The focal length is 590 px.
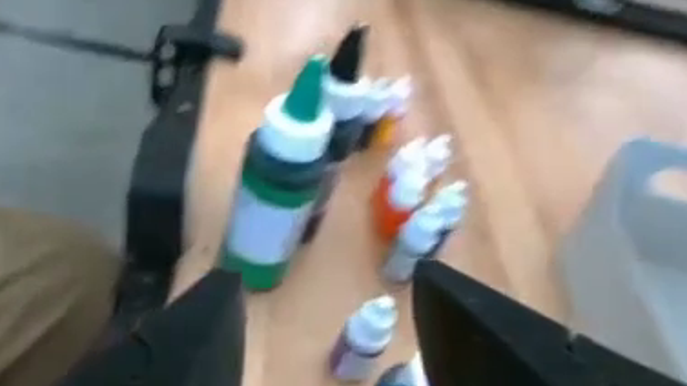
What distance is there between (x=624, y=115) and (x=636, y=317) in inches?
12.29

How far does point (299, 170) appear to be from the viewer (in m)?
0.24

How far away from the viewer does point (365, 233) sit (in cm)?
33.7

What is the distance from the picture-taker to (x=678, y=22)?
75.6cm

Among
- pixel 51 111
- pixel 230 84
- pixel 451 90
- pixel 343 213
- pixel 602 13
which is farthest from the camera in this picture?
pixel 51 111

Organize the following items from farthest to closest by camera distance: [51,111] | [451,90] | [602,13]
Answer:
[51,111]
[602,13]
[451,90]

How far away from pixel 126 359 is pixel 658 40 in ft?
2.60

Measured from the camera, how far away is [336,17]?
0.54 m

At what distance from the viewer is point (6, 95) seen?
1444 millimetres

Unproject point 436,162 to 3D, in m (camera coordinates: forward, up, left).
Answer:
(0.347, 0.017, -0.051)

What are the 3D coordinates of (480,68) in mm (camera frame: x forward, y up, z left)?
(543, 111, -119)

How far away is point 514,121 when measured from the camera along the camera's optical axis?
489mm

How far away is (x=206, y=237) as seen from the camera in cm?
29.7

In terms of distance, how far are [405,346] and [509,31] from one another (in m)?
0.43

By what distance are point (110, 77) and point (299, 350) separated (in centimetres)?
156.1

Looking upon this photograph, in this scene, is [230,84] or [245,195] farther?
[230,84]

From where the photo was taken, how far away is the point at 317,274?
0.30 metres

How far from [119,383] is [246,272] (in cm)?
21.2

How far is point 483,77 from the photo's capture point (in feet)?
1.74

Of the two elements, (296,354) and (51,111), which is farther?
(51,111)

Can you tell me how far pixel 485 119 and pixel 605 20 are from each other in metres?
0.33

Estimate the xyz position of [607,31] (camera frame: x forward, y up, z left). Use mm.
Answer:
(703, 182, -294)

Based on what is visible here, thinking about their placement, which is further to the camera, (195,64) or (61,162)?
(61,162)
